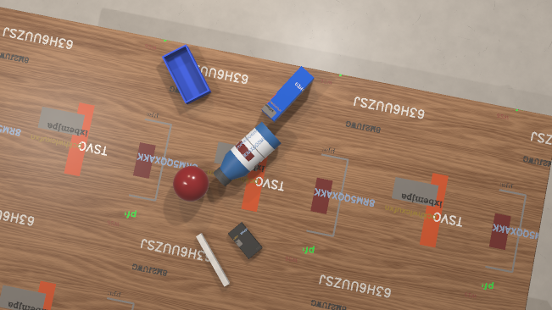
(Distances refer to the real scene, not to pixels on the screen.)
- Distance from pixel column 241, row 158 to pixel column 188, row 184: 9.0 cm
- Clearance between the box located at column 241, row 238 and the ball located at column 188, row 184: 7.3 cm
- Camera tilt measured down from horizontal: 89 deg
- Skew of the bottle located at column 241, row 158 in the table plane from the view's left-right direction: 42 deg
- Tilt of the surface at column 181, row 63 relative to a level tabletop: 0 deg
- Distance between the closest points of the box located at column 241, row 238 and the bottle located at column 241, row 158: 6.5 cm
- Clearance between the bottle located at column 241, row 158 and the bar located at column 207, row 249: 8.9 cm
